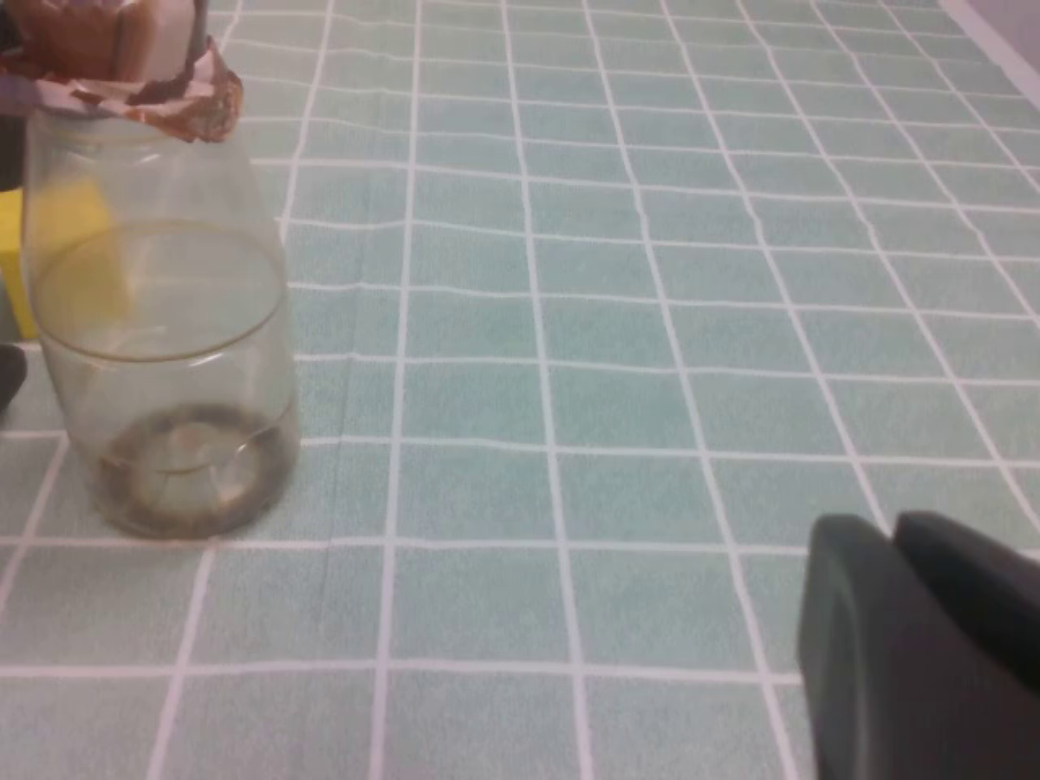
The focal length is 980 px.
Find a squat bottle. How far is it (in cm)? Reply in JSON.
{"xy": [163, 324], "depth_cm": 25.6}
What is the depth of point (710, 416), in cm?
37.2
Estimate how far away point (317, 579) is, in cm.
29.2
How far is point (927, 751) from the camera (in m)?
0.069
